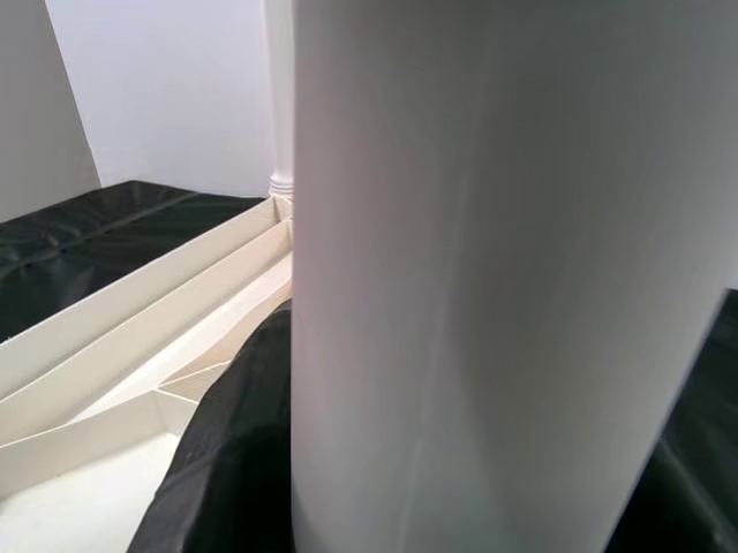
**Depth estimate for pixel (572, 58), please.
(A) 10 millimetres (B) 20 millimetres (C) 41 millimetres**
(C)

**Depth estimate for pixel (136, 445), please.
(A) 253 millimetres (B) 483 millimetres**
(A)

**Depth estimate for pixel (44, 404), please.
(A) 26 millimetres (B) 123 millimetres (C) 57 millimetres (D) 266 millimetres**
(D)

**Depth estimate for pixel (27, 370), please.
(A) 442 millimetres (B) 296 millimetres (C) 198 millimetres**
(B)

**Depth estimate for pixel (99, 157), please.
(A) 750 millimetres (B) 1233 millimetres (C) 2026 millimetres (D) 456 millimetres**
(A)

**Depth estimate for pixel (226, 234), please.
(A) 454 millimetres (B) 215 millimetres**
(A)

